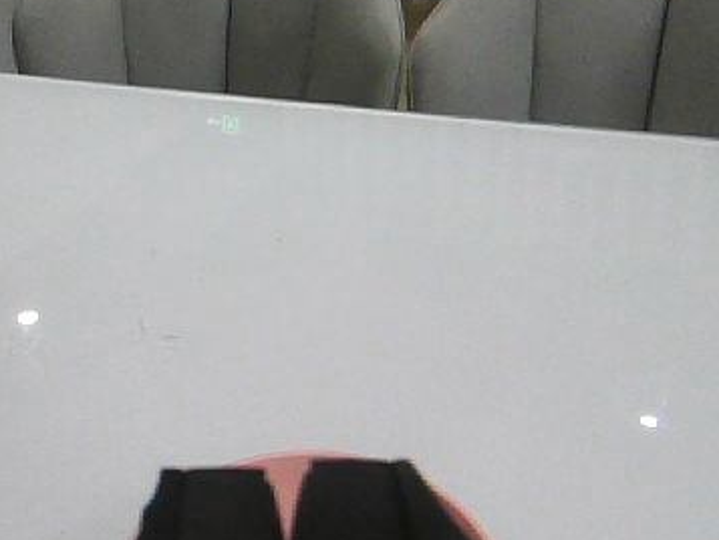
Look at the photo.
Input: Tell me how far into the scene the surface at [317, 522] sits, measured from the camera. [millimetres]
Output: 104 mm
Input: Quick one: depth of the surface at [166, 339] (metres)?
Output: 0.566 m
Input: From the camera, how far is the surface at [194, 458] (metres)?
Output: 0.474 m
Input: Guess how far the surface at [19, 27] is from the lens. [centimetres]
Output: 115.0 cm
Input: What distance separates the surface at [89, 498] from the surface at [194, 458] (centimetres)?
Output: 5.3 cm
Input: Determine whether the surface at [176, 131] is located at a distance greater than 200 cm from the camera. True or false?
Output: false
